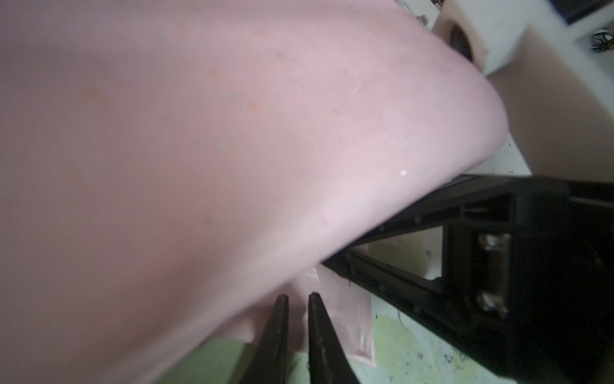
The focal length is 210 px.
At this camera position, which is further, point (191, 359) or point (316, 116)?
point (191, 359)

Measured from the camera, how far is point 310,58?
5.4 centimetres

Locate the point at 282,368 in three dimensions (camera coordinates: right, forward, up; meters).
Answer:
(-0.005, 0.068, -0.055)

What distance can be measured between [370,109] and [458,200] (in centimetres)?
5.2

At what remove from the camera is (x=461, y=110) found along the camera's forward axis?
0.207 ft

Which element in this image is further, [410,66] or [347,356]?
[347,356]

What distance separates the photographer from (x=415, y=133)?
0.054 m

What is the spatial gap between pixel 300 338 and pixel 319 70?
0.100m

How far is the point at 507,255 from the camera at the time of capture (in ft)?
0.234

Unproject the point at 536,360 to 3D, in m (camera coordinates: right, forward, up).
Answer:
(0.078, 0.071, -0.053)

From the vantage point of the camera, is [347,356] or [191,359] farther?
[347,356]

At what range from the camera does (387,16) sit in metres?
0.076

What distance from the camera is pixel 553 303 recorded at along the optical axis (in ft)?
0.227

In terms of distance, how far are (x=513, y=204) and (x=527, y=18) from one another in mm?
54

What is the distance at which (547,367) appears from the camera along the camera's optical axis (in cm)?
6.8

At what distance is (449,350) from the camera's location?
0.127m

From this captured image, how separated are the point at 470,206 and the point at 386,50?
2.32 inches

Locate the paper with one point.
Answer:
(200, 166)
